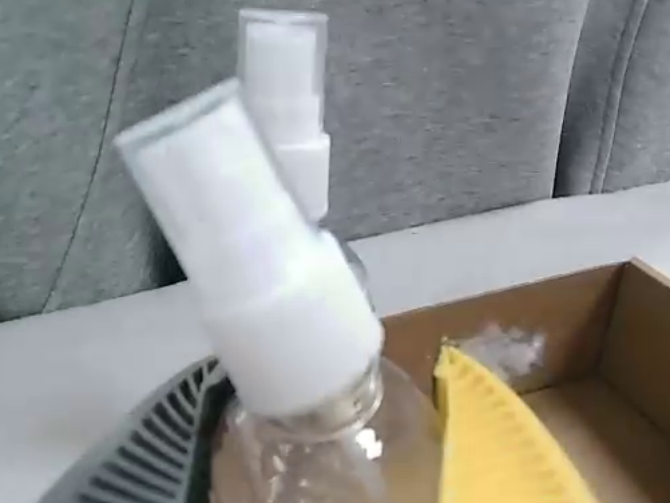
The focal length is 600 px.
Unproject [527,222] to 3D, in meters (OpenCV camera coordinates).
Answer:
(0.108, -0.016, 0.345)

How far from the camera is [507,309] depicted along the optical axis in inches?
8.32

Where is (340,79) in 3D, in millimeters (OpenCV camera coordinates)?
(2, -77, 271)

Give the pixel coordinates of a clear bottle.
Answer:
[306,484]

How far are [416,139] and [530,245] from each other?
0.09 meters

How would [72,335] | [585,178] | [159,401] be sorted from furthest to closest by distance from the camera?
1. [585,178]
2. [72,335]
3. [159,401]

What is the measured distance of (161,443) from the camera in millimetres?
92

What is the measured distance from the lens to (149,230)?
295 millimetres

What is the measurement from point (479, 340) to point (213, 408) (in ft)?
0.43

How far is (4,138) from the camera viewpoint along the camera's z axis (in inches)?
9.67

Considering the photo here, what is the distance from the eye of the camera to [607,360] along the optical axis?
228mm

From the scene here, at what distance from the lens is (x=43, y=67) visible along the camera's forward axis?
234mm

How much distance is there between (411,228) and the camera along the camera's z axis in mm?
344

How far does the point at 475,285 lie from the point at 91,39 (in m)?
0.20

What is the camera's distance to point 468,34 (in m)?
0.28

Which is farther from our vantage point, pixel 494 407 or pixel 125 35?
pixel 125 35

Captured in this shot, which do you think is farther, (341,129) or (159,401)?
(341,129)

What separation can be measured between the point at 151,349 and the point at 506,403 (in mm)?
201
